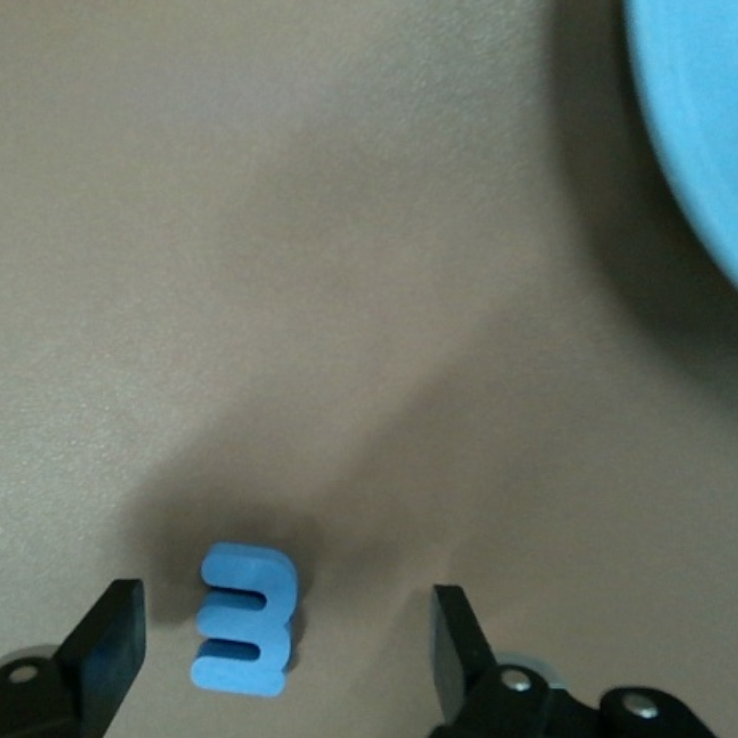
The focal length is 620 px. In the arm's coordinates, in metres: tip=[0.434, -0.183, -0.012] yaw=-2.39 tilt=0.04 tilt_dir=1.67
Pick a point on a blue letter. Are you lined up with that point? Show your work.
Blue letter: at (245, 620)
Where the gripper would land: (287, 624)
Offset right in the image ≈ -0.010 m
Offset up in the image ≈ 0.007 m
Image right, in the arm's axes = (cos(yaw), sin(yaw)) = (cos(-2.39), sin(-2.39)) = (-0.731, -0.683)
Image up, in the arm's axes = (-sin(yaw), cos(yaw)) = (0.683, -0.731)
Move = offset right × image right + offset up × image up = -0.010 × (-0.731, -0.683) + 0.007 × (0.683, -0.731) = (0.012, 0.002) m
Target = tip + move = (0.434, -0.183) + (0.012, 0.002) = (0.446, -0.181) m
Distance to move = √(0.012² + 0.002²) = 0.012 m
Lined up (within 0.02 m)? 0.012 < 0.02, so yes
